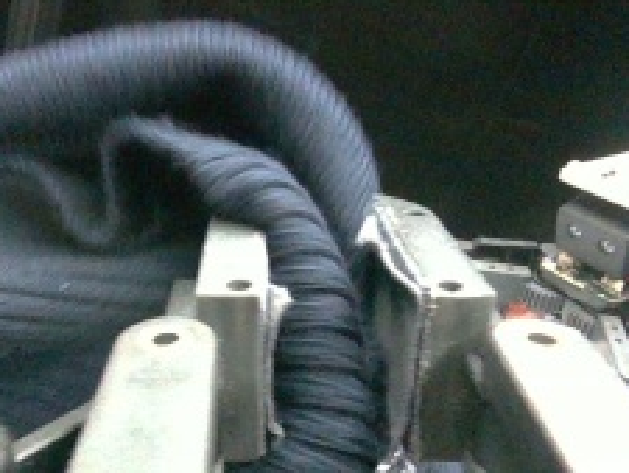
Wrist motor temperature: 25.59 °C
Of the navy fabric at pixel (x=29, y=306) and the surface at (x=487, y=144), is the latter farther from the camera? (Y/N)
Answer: Y
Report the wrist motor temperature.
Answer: The wrist motor temperature is 25.59 °C.
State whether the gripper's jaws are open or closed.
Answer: The jaws are open, with ribbed fabric in the gap between them.
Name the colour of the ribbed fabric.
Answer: The ribbed fabric is navy blue.
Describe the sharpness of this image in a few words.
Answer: Soft, slightly blurry and grainy.
